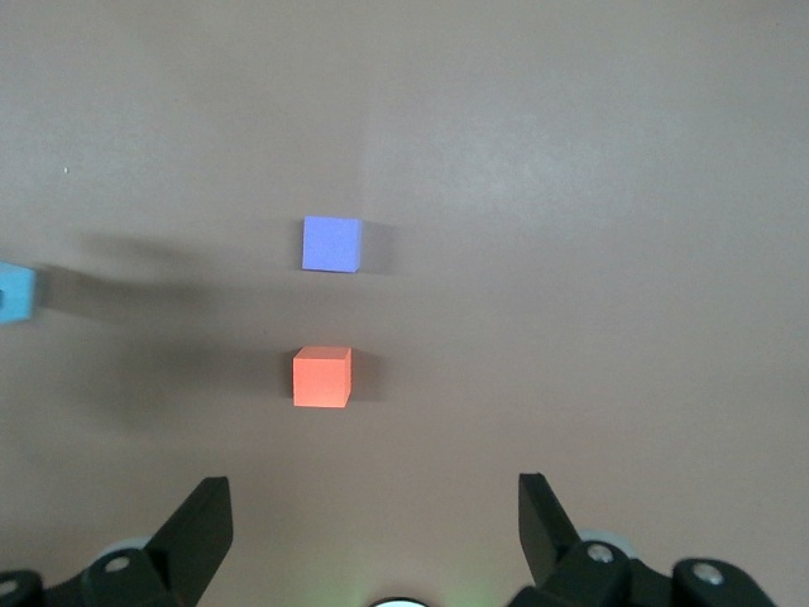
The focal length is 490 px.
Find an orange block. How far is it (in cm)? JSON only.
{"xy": [321, 367], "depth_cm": 57.9}
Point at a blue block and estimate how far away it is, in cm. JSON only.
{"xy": [333, 239], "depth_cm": 55.1}
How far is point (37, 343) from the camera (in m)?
0.644
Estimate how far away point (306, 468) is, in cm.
66.9
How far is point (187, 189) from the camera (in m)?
0.605
